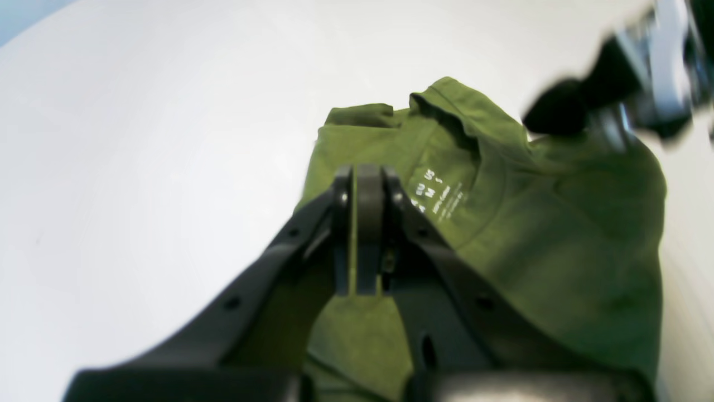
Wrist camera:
**Is the spot at (540,87) nearer the camera than the spot at (139,338), or is it the reverse?**
the spot at (139,338)

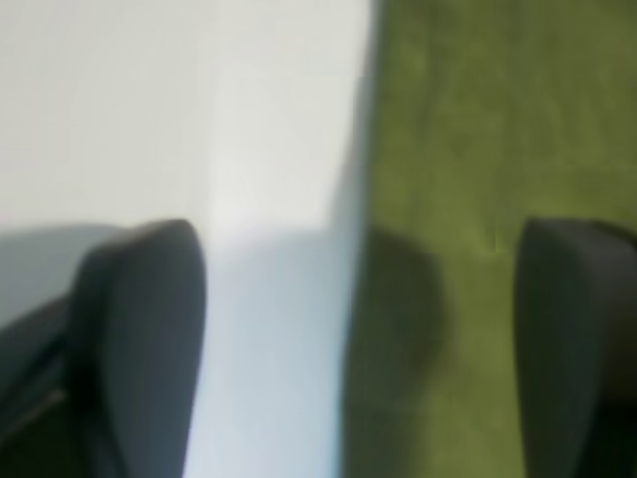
**Is the spot at (331,381) nearer the camera than the spot at (111,470), or is it the reverse?**
the spot at (111,470)

